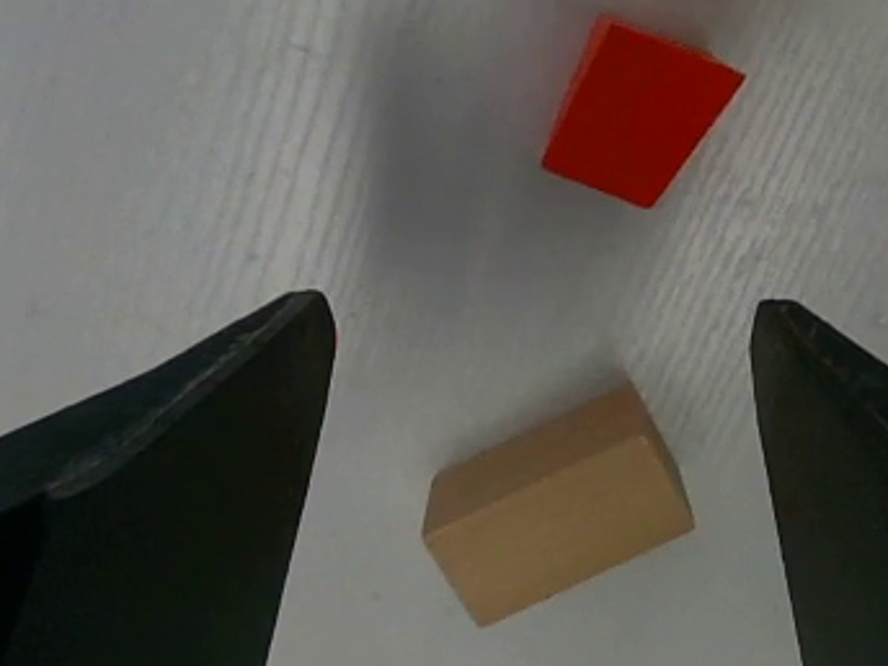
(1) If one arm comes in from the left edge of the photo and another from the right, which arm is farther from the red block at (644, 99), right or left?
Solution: Left
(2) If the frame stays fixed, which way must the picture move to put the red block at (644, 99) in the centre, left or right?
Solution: Left
